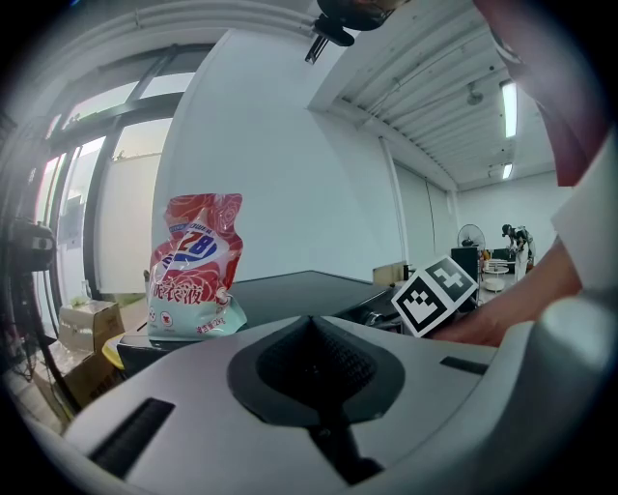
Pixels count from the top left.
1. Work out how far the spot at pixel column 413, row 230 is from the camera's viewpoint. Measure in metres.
2.220 m
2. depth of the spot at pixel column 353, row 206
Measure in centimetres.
134.6 cm
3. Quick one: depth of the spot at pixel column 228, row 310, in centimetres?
20.4 cm
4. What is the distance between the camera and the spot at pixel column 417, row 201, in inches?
94.6 in
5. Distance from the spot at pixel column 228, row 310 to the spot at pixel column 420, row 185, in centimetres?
373.0 cm
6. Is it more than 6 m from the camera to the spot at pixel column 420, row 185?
No
